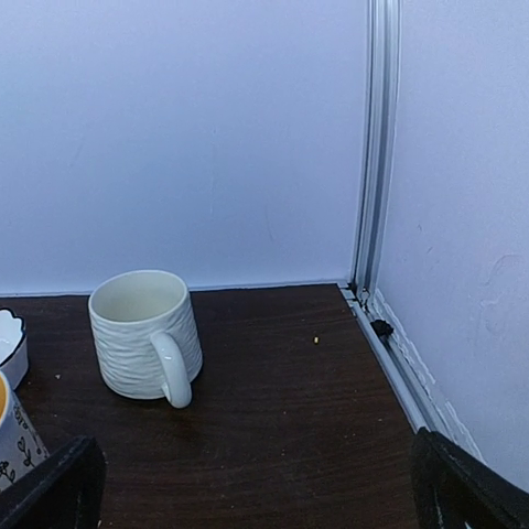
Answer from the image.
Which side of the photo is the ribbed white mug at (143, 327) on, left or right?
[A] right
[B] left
B
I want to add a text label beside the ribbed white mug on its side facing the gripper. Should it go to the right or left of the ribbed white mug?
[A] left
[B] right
B
